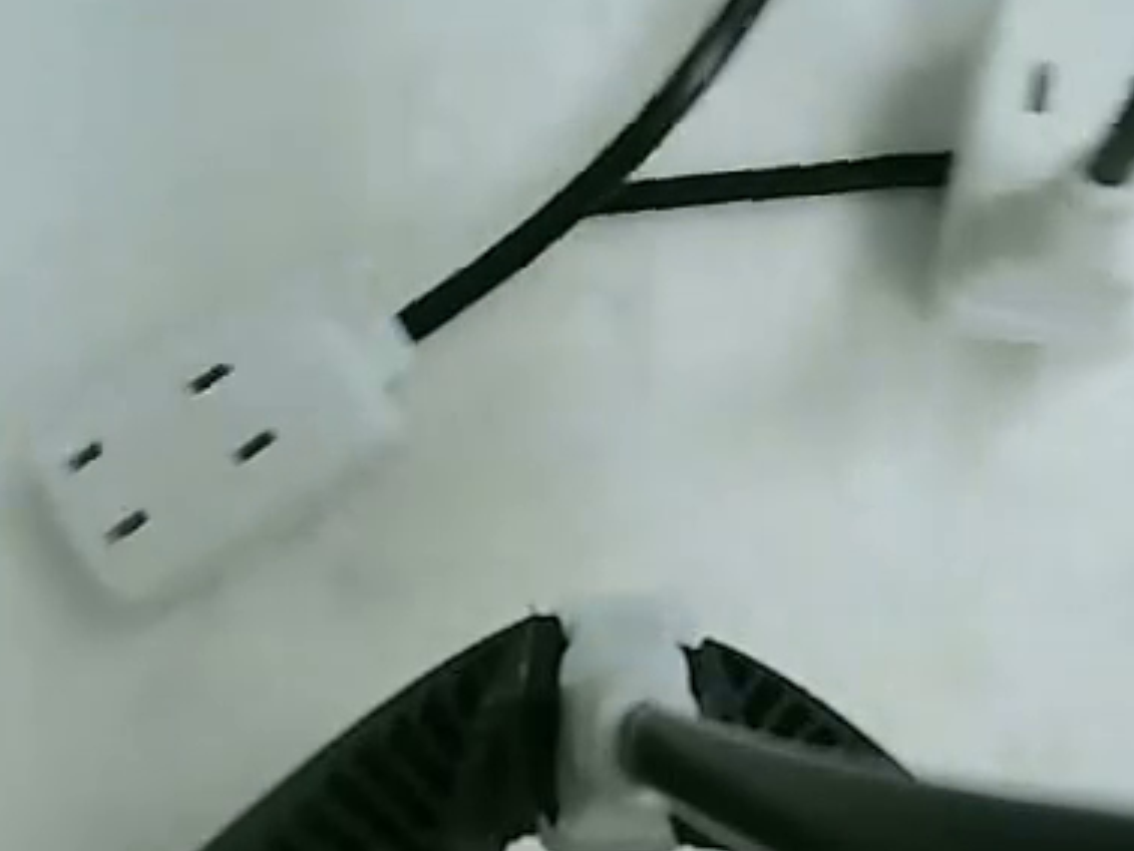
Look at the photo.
Query: Edge to edge, how wide is the white plug seen at (197, 449)? Answer in a sentence.
Result: The white plug seen at (197, 449) has a width of 3.6 centimetres.
Query: How long is it, the white plug seen at (197, 449)? Answer in a sentence.
Result: The length of the white plug seen at (197, 449) is about 6.1 centimetres.
